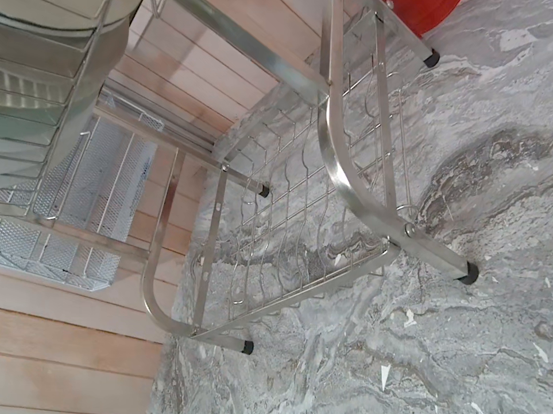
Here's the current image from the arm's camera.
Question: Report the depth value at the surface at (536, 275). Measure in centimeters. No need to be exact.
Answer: 24

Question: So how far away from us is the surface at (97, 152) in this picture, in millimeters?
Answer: 750

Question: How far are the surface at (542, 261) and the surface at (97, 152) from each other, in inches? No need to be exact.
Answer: 29

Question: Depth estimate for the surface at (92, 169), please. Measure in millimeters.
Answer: 739

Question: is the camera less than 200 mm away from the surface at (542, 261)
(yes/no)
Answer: no

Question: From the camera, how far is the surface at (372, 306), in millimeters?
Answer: 350

